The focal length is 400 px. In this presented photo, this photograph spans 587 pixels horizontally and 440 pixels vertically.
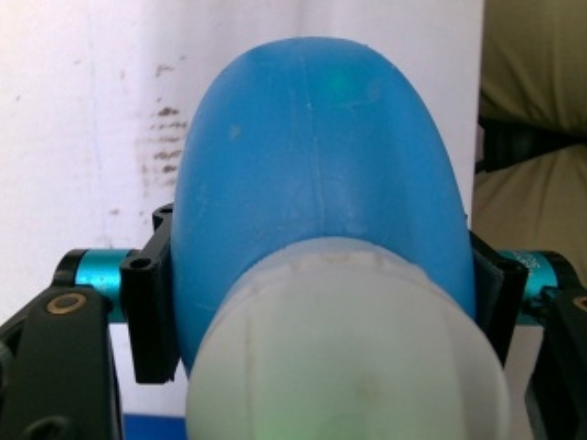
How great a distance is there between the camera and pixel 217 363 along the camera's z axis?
0.203ft

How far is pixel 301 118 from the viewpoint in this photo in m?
0.092

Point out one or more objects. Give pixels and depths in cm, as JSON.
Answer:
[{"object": "whitish cap", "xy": [349, 358], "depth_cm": 5.9}]

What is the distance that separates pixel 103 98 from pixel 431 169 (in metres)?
0.300

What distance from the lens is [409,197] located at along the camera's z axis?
0.091 m

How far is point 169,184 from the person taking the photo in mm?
322

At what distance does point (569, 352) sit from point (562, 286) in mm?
29

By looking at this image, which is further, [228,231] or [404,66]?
[404,66]

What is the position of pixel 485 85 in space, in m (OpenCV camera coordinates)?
(0.213, -0.151, 0.456)

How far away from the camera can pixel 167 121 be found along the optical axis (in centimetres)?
31.5

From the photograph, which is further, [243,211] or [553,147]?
[553,147]

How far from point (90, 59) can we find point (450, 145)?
293 millimetres

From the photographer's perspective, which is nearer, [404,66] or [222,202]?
[222,202]

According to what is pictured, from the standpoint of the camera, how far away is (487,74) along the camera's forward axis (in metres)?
0.447

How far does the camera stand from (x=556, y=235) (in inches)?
16.94

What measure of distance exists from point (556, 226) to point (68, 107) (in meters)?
0.485

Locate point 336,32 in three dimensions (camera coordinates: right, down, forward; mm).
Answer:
(32, -142, 302)

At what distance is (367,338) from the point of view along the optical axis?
61mm
